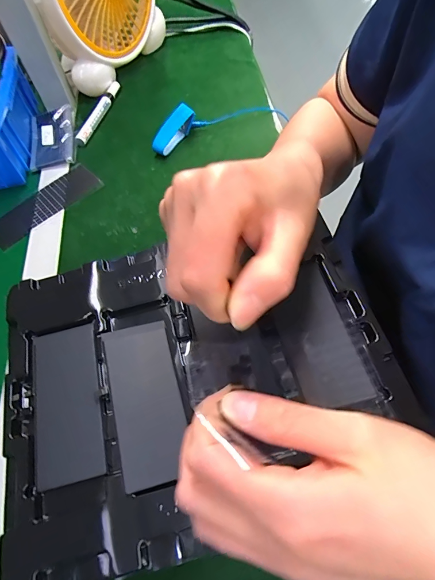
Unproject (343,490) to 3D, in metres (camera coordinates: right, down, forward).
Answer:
(0.046, 0.073, 0.125)

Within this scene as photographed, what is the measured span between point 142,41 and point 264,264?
23.24 inches

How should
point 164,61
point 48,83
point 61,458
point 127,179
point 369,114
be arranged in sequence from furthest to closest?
point 164,61 > point 48,83 > point 127,179 > point 369,114 > point 61,458

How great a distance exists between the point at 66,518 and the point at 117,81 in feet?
1.932

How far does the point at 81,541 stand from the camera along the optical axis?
19.7 cm

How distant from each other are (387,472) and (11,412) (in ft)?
0.765

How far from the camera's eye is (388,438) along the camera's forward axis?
136mm

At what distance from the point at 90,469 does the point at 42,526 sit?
40 millimetres

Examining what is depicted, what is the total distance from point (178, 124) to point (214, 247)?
0.368 metres

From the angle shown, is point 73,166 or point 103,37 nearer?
point 73,166

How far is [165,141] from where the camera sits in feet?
1.454

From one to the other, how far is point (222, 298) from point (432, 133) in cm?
15.7

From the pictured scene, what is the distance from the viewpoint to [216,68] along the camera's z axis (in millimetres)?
569

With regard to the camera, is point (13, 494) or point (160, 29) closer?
point (13, 494)

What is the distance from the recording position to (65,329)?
0.262 metres

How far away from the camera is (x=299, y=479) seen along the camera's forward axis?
0.426 ft

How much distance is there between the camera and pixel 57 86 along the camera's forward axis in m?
0.522

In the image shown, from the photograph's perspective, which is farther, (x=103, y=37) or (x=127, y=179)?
(x=103, y=37)

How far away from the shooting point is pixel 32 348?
0.840 ft

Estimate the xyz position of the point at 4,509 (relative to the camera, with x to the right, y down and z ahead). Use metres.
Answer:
(-0.135, 0.139, 0.205)

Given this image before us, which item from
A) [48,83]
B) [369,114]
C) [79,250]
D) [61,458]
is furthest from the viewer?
[48,83]

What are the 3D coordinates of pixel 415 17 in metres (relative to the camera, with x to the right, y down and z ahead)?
(0.121, -0.167, 0.216)

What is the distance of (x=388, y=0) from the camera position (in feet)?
0.845
